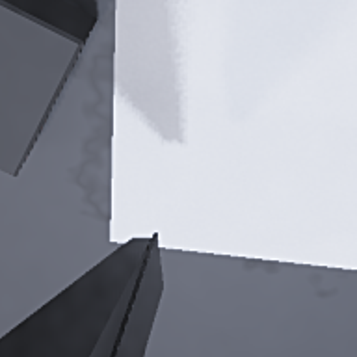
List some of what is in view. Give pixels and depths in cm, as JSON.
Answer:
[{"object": "block", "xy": [289, 66], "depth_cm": 12.4}]

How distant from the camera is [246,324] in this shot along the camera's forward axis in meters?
0.23

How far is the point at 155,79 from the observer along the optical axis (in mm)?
129

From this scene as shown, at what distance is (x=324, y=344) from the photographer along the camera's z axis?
23.4 cm

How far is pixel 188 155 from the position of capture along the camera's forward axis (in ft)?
0.45

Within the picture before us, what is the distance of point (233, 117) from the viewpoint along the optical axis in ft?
0.43
